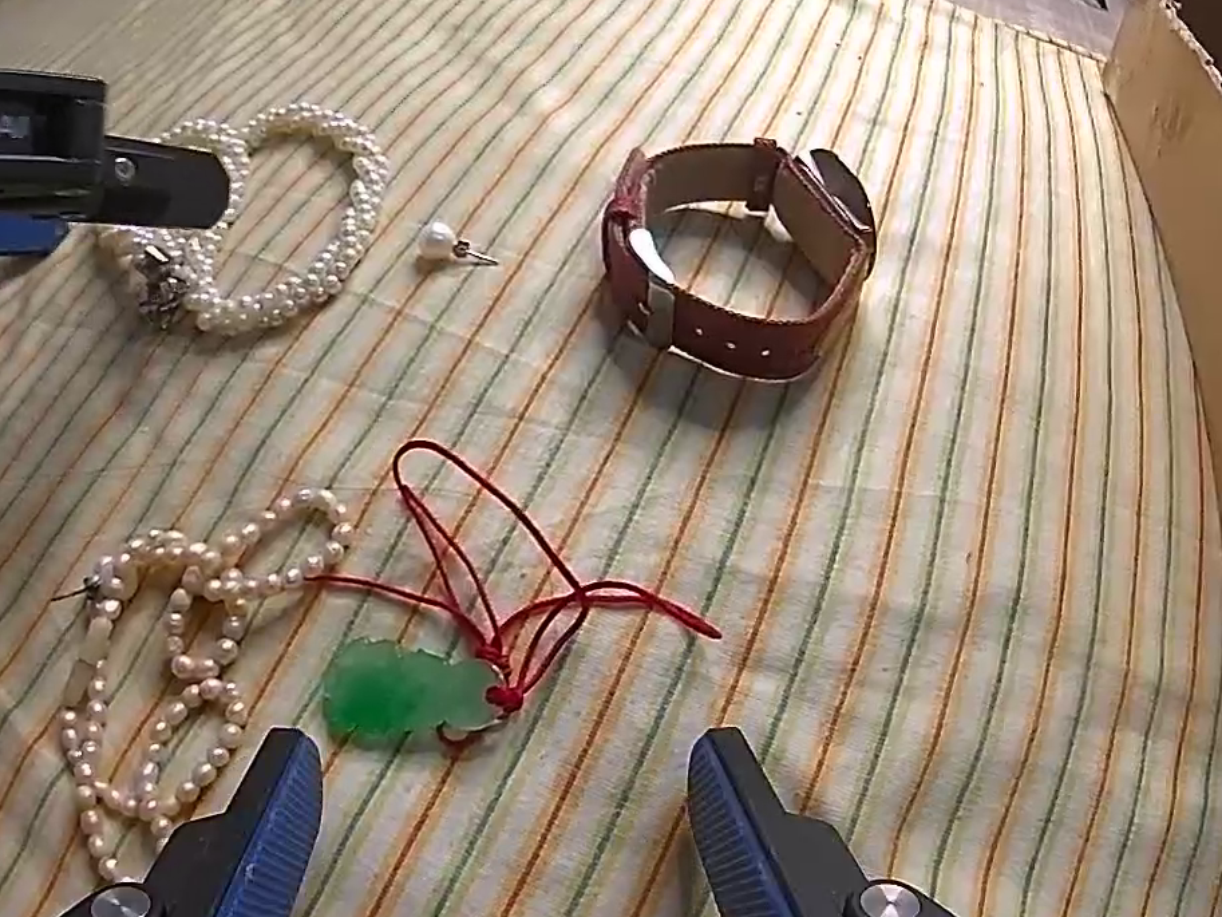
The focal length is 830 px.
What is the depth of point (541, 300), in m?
0.174
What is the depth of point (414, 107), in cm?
21.7
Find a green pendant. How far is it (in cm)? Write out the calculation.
Position in the image: (384, 691)
Opposite edges: (323, 690), (486, 690)
Apparent size = 486 - 323 = 163 px
Real size ≈ 2.9 cm
Depth = focal length · real size / apparent size = 830 · 2.9 / 163 = 14.8 cm
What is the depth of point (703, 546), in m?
0.144
